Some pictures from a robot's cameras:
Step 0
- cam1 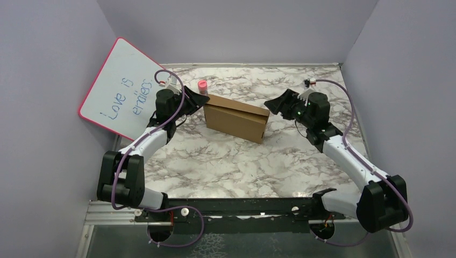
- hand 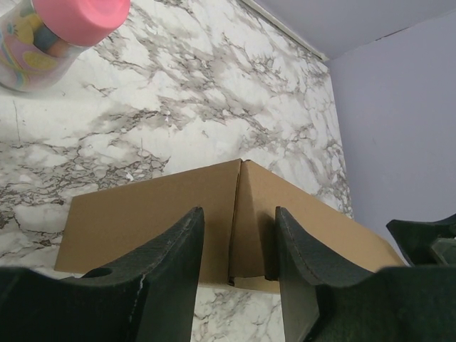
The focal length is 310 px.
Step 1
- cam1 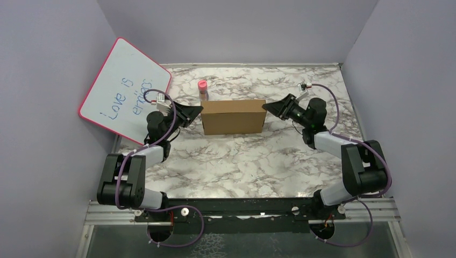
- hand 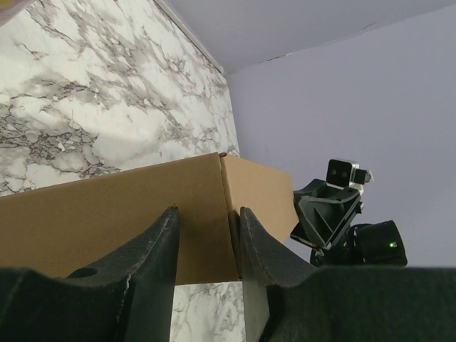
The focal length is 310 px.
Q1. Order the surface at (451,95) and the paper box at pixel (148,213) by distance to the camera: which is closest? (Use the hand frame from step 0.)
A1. paper box at pixel (148,213)

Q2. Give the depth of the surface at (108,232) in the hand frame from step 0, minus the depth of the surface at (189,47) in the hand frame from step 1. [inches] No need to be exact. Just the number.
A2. -18

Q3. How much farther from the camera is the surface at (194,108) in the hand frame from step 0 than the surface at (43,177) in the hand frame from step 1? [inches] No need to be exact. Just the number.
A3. 6

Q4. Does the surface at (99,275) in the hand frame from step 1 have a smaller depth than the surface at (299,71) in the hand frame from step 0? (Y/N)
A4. Y

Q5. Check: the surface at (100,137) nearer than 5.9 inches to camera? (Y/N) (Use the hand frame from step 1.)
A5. N

